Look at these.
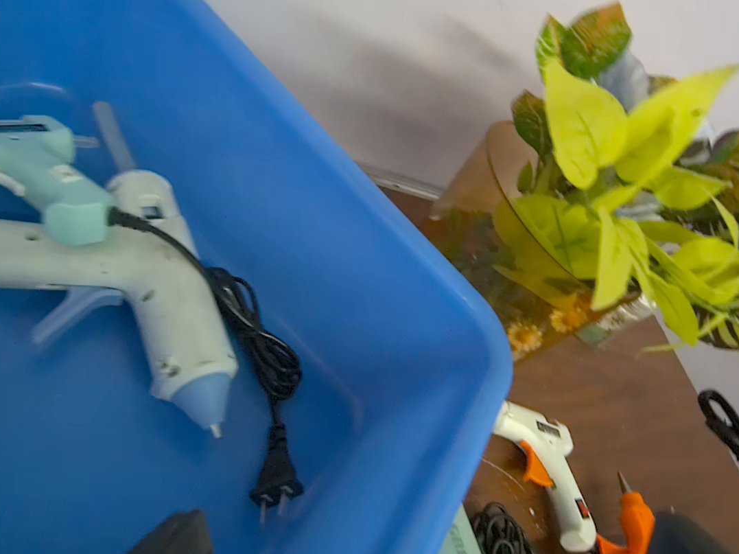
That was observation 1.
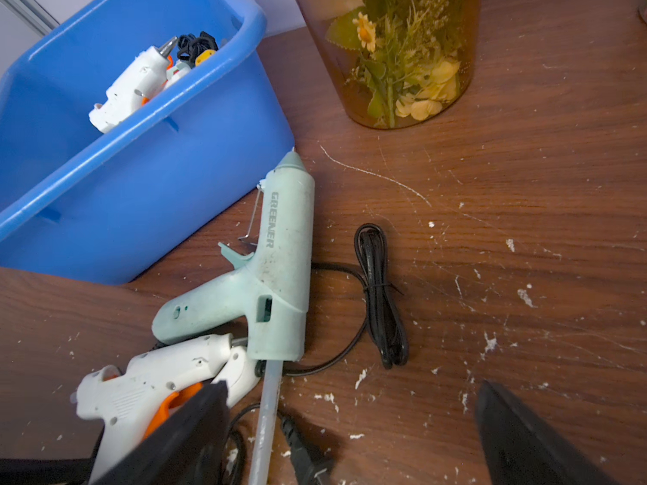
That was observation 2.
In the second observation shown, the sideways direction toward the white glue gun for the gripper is left.
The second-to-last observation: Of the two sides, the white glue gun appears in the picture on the right.
